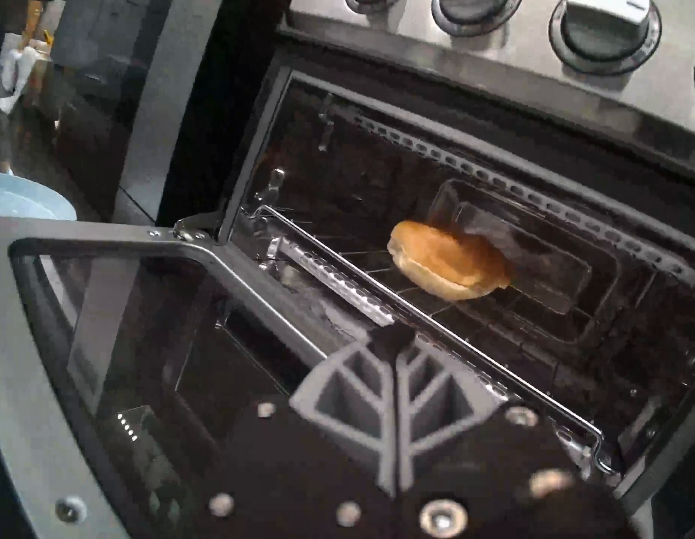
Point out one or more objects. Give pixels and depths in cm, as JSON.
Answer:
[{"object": "bagel", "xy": [445, 261], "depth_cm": 24.7}]

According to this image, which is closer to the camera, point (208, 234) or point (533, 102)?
point (533, 102)

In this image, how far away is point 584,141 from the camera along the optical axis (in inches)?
5.99

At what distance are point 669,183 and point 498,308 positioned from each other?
0.341 meters

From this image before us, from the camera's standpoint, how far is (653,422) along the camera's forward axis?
15.8cm

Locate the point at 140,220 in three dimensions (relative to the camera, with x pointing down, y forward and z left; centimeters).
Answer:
(-4.5, 34.3, 19.6)

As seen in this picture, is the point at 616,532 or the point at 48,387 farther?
the point at 48,387

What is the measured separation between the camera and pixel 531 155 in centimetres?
17.1

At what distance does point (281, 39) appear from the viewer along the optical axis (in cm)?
26.4

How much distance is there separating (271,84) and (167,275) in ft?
0.546

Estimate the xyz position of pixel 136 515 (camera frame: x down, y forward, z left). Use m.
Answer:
(0.079, 0.108, 0.068)

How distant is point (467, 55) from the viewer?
0.170 meters

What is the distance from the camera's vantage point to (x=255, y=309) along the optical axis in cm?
26.3

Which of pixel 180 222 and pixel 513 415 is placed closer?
pixel 513 415

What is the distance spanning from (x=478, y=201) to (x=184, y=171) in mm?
358

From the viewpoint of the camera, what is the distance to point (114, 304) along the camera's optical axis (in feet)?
0.671

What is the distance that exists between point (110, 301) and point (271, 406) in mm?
173

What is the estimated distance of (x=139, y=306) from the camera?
0.216 meters
